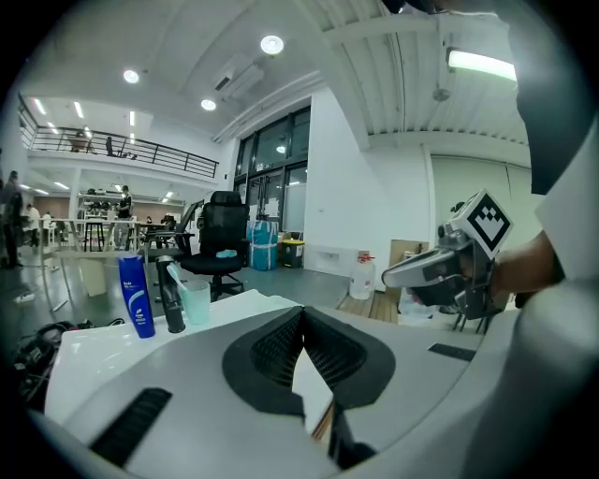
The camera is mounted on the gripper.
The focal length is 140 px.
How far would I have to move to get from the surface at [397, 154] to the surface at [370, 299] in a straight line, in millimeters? 2420 mm.
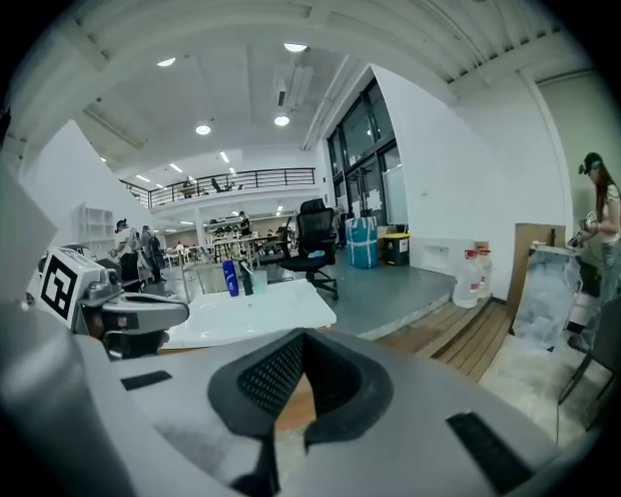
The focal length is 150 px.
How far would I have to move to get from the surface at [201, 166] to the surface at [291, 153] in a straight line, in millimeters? 3866 mm.
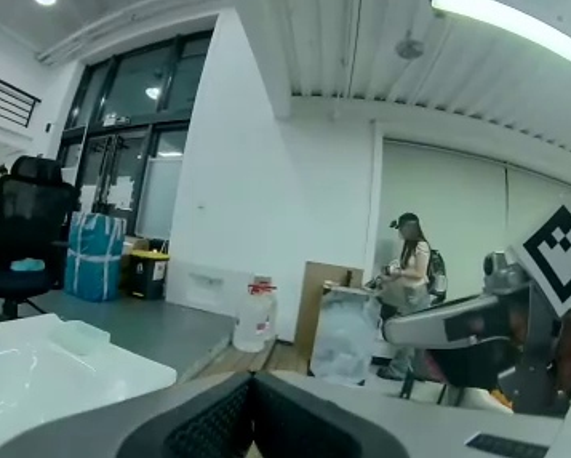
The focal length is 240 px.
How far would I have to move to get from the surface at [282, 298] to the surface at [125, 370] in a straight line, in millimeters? 2289 mm.
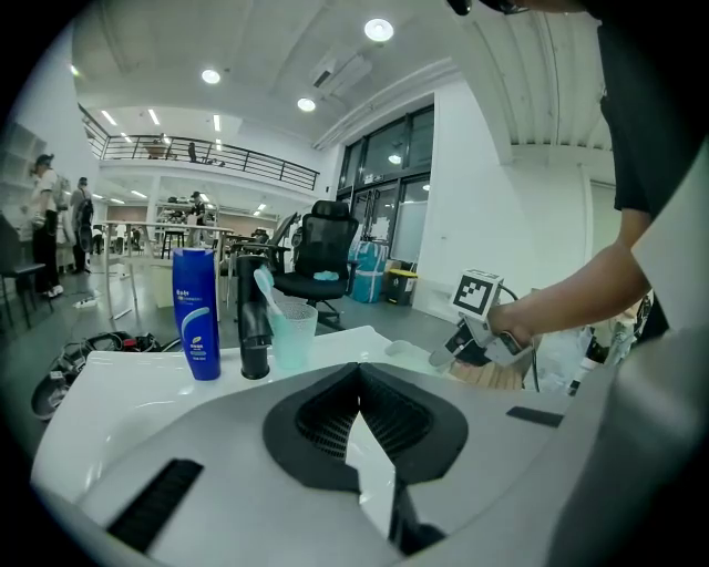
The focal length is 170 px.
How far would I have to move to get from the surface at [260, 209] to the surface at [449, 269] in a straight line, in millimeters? 6416 mm.
